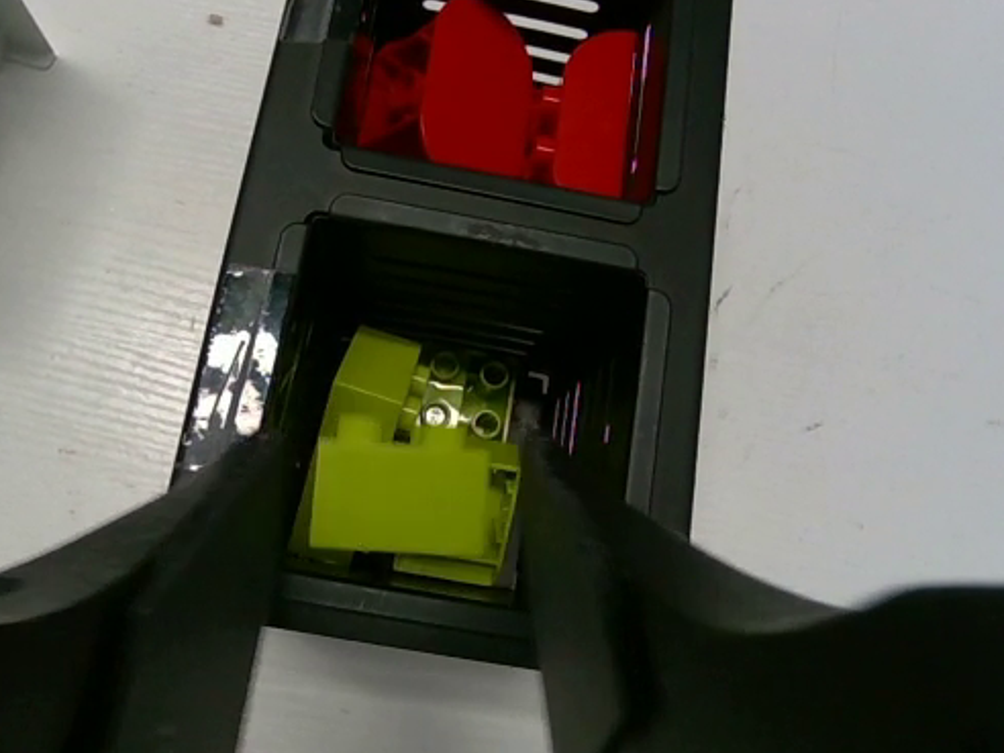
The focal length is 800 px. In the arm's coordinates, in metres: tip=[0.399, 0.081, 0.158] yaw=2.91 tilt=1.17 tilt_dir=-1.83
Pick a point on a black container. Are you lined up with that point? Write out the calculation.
Black container: pixel (586, 286)
Where the gripper would land if lowered straight down: (395, 477)
Offset right in the image ≈ 0.044 m
Offset up in the image ≈ 0.044 m
Image right, in the arm's axes = (cos(yaw), sin(yaw)) = (cos(2.91), sin(2.91)) = (-0.973, 0.230)
Image up, in the arm's axes = (-sin(yaw), cos(yaw)) = (-0.230, -0.973)
Move = offset right × image right + offset up × image up = 0.044 × (-0.973, 0.230) + 0.044 × (-0.230, -0.973) = (-0.053, -0.033) m
Target = tip + move = (0.399, 0.081) + (-0.053, -0.033) = (0.346, 0.048) m
Distance to move = √((-0.053)² + (-0.033)²) = 0.062 m
Lined up (within 0.02 m)? 0.062 ≥ 0.02, so no
